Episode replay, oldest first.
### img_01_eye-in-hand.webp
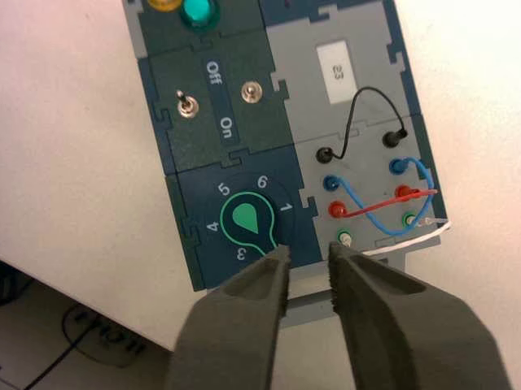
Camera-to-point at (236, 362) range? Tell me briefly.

Around 0.070 m.

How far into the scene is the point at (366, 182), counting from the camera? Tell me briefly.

Estimated at 0.279 m.

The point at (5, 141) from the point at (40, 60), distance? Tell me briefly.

That's roughly 0.096 m.

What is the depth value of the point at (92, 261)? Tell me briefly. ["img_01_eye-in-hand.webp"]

Estimated at 0.390 m.

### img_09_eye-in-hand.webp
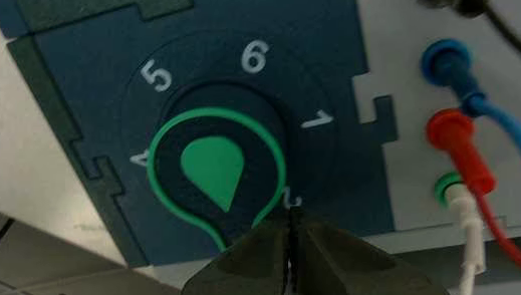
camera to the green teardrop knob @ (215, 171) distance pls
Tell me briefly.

It's roughly 0.125 m from the lens.

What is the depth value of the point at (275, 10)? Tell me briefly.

It's 0.123 m away.

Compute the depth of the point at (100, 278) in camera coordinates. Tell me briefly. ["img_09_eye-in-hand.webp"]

It's about 0.473 m away.

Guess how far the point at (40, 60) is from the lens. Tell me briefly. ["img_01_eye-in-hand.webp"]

About 0.393 m.

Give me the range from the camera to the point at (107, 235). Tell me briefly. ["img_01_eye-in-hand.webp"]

About 0.389 m from the camera.

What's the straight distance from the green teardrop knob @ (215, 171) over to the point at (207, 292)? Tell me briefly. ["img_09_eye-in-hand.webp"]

Just about 0.050 m.

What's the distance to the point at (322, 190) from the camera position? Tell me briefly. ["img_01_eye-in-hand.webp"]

Its depth is about 0.283 m.

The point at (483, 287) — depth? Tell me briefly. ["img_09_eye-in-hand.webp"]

Roughly 0.165 m from the viewpoint.

